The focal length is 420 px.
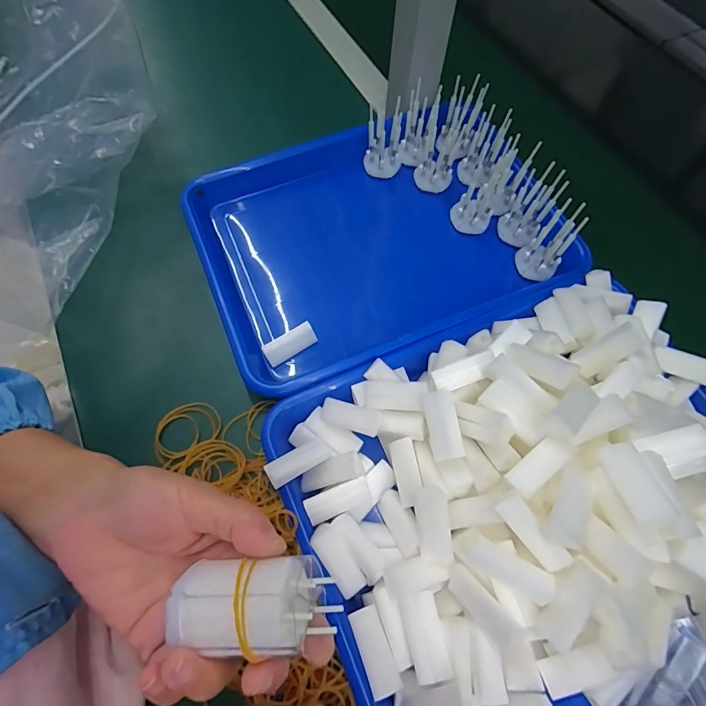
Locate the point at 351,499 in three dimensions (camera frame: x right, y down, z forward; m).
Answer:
(-0.001, 0.099, 0.280)

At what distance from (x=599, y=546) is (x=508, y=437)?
0.07 m

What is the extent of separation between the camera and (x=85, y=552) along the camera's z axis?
20.7cm

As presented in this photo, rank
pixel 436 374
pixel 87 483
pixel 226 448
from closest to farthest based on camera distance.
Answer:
pixel 87 483 → pixel 436 374 → pixel 226 448

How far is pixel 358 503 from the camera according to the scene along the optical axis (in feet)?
0.94

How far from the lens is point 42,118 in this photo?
0.39 metres

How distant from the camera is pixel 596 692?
0.737ft

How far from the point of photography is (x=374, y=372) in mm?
313

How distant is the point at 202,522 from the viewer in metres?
0.20

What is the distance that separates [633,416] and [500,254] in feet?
0.68

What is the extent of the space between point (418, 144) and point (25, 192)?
15.92 inches

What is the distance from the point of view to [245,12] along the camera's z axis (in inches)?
23.65

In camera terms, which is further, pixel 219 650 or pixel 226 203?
pixel 226 203

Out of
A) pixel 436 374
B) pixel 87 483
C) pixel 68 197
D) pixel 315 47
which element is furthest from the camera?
pixel 315 47

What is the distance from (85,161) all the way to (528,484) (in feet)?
1.60

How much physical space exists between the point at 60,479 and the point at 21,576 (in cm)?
4.9

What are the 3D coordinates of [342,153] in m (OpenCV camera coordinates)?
(-0.011, -0.209, 0.434)

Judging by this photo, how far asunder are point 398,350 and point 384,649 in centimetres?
20.0

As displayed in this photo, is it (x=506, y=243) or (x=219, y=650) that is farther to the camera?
(x=506, y=243)

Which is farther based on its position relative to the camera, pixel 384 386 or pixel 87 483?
pixel 384 386

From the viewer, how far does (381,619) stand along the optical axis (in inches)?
10.02

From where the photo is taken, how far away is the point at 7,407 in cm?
27.9

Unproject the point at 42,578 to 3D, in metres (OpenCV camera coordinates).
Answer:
(-0.156, 0.113, 0.209)
